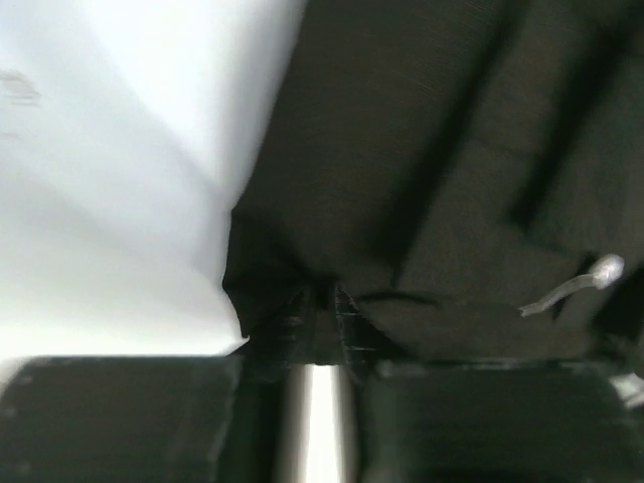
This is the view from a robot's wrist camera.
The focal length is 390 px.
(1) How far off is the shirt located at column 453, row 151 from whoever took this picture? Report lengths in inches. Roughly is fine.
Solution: 5 inches.
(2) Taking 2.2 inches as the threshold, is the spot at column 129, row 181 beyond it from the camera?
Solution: Yes.
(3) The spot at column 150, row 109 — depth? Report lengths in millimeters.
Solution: 103 millimeters.
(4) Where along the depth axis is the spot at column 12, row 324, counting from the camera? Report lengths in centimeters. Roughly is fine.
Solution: 15 centimeters.
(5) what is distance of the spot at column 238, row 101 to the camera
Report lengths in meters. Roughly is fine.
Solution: 0.11 meters.
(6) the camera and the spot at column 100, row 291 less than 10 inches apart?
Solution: Yes.
